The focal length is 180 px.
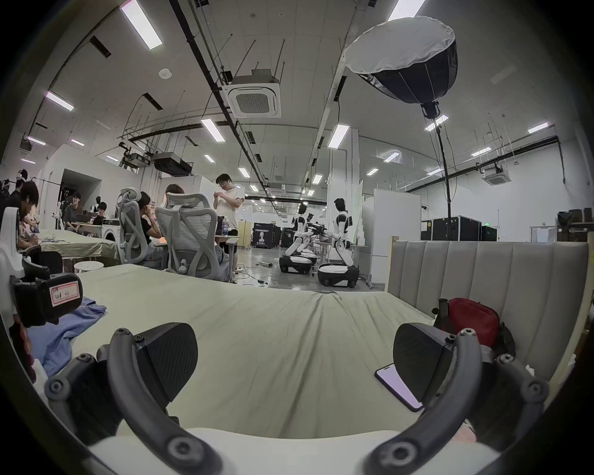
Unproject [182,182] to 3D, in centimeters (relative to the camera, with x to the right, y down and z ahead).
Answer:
(-470.8, -227.8, 601.5)

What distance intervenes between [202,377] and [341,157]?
664.4 cm

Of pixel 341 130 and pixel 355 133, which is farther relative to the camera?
pixel 355 133

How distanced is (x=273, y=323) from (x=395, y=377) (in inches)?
17.38

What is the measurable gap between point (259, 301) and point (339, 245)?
7.726 ft

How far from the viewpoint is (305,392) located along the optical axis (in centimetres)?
27.3

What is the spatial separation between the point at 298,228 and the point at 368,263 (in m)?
1.582

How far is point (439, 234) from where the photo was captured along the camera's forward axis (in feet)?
10.494

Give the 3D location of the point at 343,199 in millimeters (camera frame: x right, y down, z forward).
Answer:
(815, -674, 2996)

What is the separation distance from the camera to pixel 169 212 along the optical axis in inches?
36.25

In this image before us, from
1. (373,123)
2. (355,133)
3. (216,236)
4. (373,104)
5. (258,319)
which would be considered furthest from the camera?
(355,133)

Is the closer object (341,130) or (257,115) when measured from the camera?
(257,115)

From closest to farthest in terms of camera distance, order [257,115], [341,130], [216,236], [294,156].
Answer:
1. [216,236]
2. [257,115]
3. [341,130]
4. [294,156]

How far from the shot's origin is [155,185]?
566.8 cm

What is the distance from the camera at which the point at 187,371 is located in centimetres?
6.6

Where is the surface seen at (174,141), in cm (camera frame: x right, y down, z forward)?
(-513.6, -403.1, 547.0)

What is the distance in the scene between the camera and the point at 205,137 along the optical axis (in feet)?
19.018

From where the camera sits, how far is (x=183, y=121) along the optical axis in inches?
172.69

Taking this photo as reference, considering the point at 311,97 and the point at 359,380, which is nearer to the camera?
the point at 359,380

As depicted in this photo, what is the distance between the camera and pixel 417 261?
0.756 meters

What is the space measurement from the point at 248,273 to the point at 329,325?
9.570 feet

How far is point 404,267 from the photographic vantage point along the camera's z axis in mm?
863

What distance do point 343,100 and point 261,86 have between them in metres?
3.226
